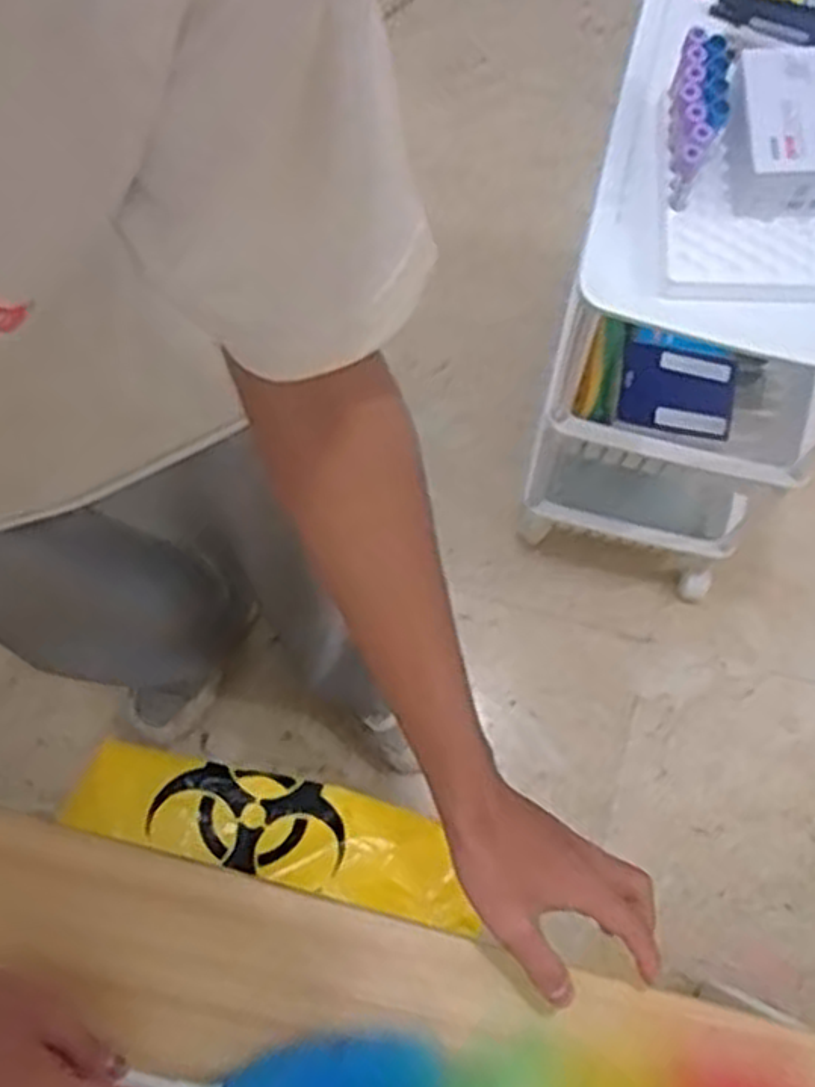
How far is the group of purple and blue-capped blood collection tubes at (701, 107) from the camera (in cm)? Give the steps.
Endpoints: (699, 26), (681, 210)
True span ~ 13.7 cm
Span in the image = sqrt((699 - 681)**2 + (210 - 26)**2) = 185 px
Focal length ~ 1020 px
Depth = focal length * true span / span in the image = 1020 * 13.7 / 185 = 75.5 cm
